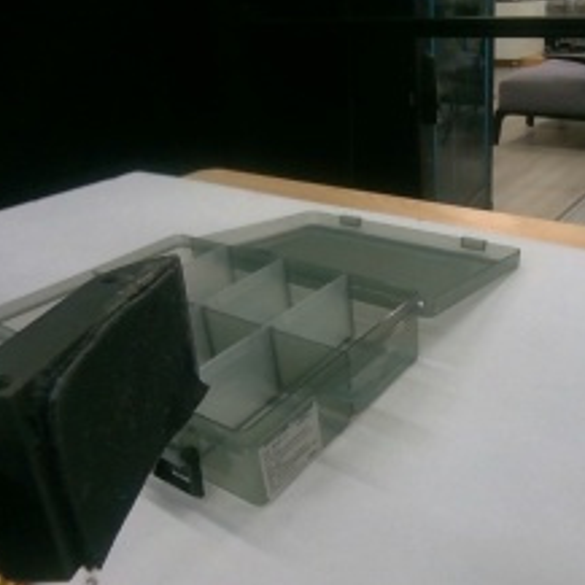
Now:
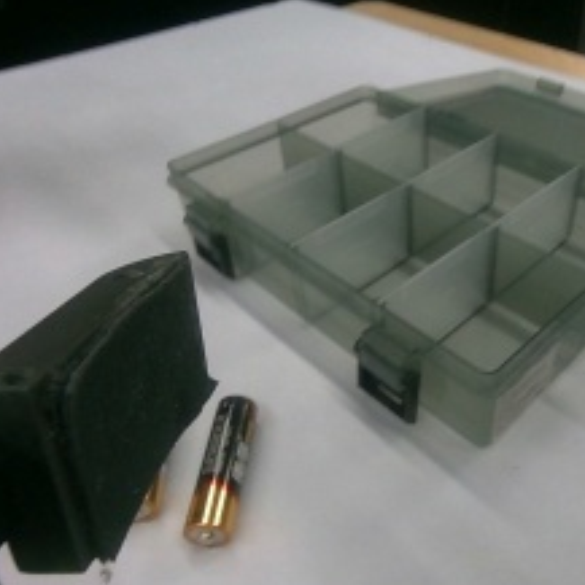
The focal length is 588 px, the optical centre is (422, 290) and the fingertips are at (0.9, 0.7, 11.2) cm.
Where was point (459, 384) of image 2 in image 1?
[234, 452]
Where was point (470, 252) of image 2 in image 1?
[248, 349]
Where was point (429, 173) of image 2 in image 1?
[222, 295]
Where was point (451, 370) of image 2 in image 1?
[222, 439]
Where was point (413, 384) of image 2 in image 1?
[193, 458]
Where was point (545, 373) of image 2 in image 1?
[313, 435]
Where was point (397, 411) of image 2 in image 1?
[186, 488]
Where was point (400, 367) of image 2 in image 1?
[178, 446]
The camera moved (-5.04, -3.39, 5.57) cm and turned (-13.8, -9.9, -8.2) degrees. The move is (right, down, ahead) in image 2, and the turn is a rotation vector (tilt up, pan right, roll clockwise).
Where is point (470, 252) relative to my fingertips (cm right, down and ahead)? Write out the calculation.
In image 1: (248, 349)
Lens distortion: small
Without the rotation = (248, 349) rotated by (13.8, 9.9, 8.2) degrees = (357, 189)
Shift in x = 357 - 470 = -113 px
Pixels from centre = 357 - 422 = -65 px
Depth = (focal length · move right - pixels from centre · move ahead) / shift = (588 · (-5.04) - (-65) · 5.57) / (-113) = (-2963.52 - (-362.05)) / (-113) = -2601.47 / (-113) = 23.0 cm
Right of the camera = (x - centre x) · depth / focal length = (470 - 422) · 23.0 / 588 = 1.9 cm
Down from the camera = (y - centre y) · depth / focal length = (252 - 290) · 23.0 / 588 = -1.5 cm
Offset = (right, down, depth) - fingertips = (1.9, -1.5, 23.0) - (0.9, 0.7, 11.2) = (1.0, -2.2, 11.8) cm
Between the fingers? no
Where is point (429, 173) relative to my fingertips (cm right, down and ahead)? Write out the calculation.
In image 1: (222, 295)
Lens distortion: small
Without the rotation = (222, 295) rotated by (13.8, 9.9, 8.2) degrees = (337, 132)
Shift in x = 337 - 429 = -92 px
Pixels from centre = 337 - 422 = -85 px
Depth = (focal length · move right - pixels from centre · move ahead) / shift = (588 · (-5.04) - (-85) · 5.57) / (-92) = (-2963.52 - (-473.45)) / (-92) = -2490.07 / (-92) = 27.1 cm
Right of the camera = (x - centre x) · depth / focal length = (429 - 422) · 27.1 / 588 = 0.3 cm
Down from the camera = (y - centre y) · depth / focal length = (173 - 290) · 27.1 / 588 = -5.4 cm
Offset = (right, down, depth) - fingertips = (0.3, -5.4, 27.1) - (0.9, 0.7, 11.2) = (-0.6, -6.1, 15.9) cm
Between the fingers? no
